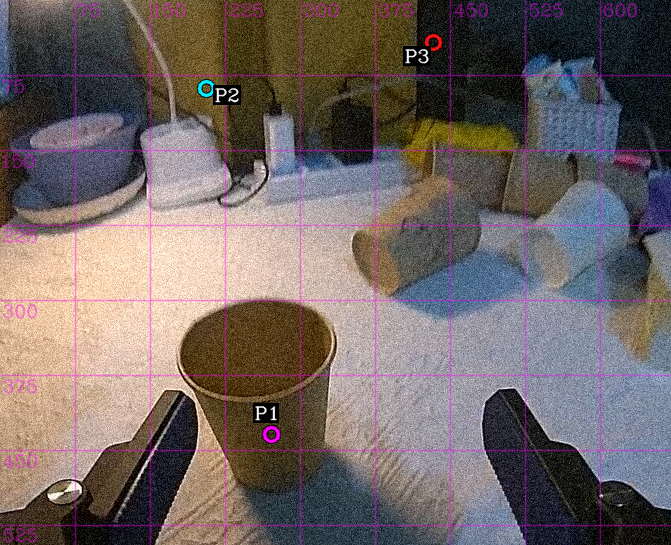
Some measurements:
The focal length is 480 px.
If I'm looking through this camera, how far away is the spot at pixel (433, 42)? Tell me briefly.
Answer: 538 mm, roughly.
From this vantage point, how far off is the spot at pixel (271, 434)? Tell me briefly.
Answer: 193 mm.
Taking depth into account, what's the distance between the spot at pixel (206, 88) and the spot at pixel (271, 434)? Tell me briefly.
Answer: About 455 mm, straight-line.
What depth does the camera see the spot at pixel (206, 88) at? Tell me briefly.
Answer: Approximately 526 mm.
